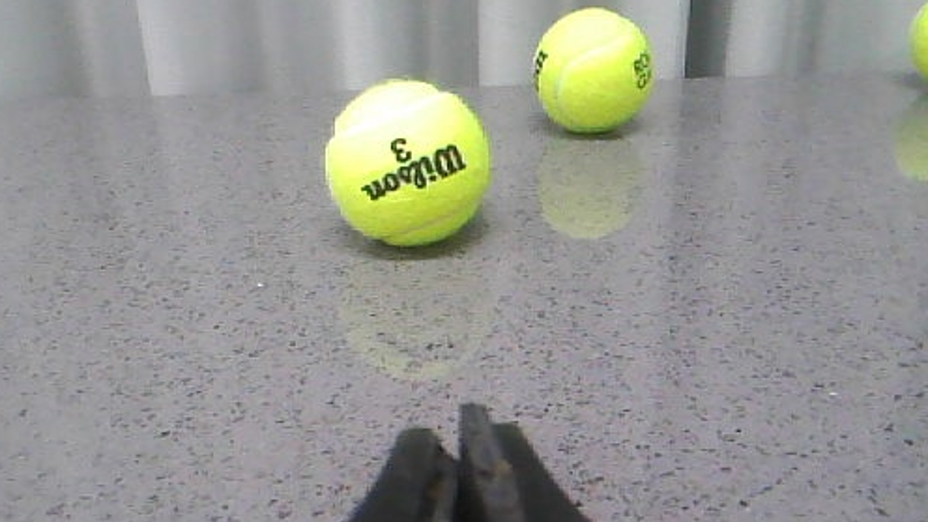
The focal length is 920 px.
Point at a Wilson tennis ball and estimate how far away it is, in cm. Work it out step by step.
Pixel: (408, 150)
Opposite edges: (407, 81), (407, 246)
Apparent size = 246 − 81 = 165 px
Physical size ≈ 6.8 cm
Distance from the camera = focal length × physical size / apparent size = 920 × 6.8 / 165 = 37.9 cm
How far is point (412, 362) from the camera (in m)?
0.307
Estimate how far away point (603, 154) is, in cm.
50.3
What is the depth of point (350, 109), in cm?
38.4
